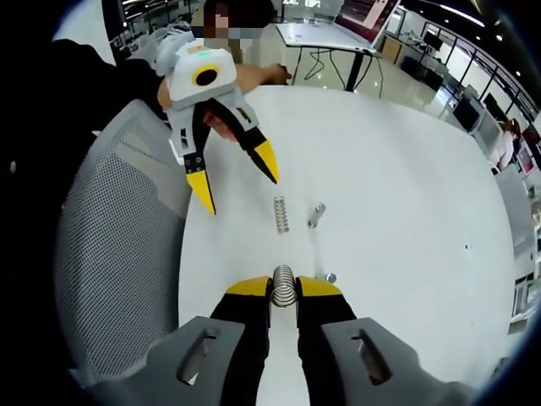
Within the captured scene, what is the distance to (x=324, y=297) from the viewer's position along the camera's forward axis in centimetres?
7.9

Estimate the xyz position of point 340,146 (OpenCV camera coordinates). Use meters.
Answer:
(0.127, -0.109, 0.332)

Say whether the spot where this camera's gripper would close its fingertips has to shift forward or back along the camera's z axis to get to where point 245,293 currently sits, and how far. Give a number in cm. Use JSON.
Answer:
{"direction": "back", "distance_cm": 3.9}

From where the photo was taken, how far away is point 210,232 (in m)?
0.252

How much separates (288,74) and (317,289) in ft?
2.337

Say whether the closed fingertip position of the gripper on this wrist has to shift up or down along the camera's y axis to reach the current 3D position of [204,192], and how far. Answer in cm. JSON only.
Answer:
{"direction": "up", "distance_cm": 7.1}

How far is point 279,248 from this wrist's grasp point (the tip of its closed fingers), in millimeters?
118

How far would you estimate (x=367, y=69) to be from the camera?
2.085 metres

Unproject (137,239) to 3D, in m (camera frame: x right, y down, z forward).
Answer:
(-0.198, 0.055, 0.194)

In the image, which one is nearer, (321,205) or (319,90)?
(321,205)

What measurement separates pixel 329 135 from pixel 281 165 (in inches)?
5.17

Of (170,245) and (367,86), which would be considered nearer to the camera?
(170,245)

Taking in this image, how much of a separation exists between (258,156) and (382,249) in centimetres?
23.0

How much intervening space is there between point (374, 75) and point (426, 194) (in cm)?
291.4

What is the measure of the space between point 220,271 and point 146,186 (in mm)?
170

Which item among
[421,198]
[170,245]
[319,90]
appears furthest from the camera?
[319,90]

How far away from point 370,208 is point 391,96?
2508 millimetres

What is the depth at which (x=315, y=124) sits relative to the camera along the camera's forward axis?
0.360m

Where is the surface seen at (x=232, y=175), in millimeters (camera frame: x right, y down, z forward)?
(-77, -44, 298)

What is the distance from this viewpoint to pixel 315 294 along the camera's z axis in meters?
0.083

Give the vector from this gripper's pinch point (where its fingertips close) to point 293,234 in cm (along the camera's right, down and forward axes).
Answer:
(2.0, -1.4, 12.7)

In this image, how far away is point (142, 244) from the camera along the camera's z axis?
0.659ft

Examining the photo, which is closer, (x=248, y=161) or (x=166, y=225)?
(x=166, y=225)

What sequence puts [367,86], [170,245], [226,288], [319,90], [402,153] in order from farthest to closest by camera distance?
1. [367,86]
2. [319,90]
3. [402,153]
4. [170,245]
5. [226,288]

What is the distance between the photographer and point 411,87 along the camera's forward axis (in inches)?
84.62

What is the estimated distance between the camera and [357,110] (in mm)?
398

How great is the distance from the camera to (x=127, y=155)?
18.4cm
